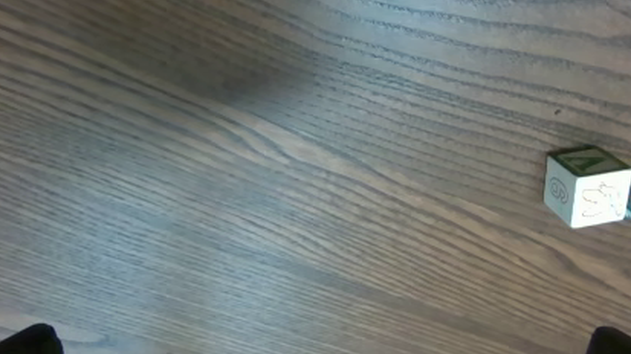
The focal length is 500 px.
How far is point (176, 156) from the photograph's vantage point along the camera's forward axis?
0.247m

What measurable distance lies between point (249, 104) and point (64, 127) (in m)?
0.088

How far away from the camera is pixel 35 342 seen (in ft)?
0.279

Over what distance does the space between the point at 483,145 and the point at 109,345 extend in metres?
0.245

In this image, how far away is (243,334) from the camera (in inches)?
11.96

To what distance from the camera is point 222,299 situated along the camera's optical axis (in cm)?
29.0

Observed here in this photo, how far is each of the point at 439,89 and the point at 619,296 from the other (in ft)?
0.665

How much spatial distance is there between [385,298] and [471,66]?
14.6 cm

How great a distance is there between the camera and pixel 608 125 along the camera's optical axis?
0.268m

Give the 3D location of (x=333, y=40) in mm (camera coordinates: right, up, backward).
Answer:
(8, 64, -231)

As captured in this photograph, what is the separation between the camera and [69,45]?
0.218 metres

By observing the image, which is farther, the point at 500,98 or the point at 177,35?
the point at 500,98

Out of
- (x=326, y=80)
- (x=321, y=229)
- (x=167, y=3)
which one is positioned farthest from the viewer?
(x=321, y=229)

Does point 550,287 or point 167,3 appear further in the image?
point 550,287

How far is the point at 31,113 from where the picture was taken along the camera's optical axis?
0.229 m

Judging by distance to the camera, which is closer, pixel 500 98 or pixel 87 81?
pixel 87 81

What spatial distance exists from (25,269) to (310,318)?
162 millimetres

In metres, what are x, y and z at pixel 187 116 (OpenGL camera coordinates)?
(-0.062, 0.029, -0.239)

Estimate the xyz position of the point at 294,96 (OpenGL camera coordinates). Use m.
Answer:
(-0.010, 0.039, -0.241)

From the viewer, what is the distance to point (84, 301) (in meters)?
0.279

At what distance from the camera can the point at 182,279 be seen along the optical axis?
0.280 meters

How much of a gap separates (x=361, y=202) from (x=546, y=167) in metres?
0.105

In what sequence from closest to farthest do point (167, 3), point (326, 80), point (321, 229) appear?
point (167, 3) < point (326, 80) < point (321, 229)
